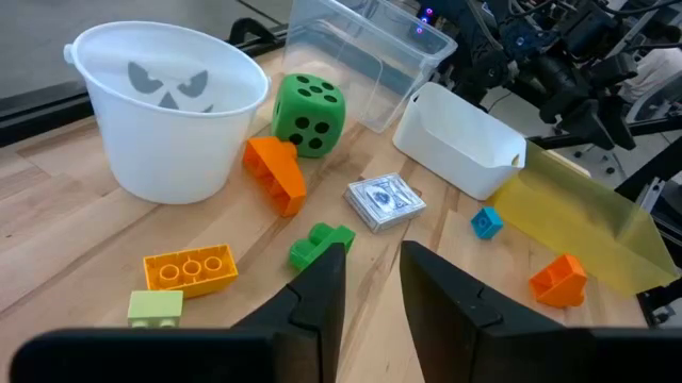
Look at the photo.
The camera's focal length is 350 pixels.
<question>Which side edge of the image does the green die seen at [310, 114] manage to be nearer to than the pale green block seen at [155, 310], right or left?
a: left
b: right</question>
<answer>b</answer>
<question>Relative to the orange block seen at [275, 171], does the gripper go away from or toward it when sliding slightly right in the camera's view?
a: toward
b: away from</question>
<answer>b</answer>
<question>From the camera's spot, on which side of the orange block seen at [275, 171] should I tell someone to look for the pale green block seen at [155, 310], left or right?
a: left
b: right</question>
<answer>a</answer>
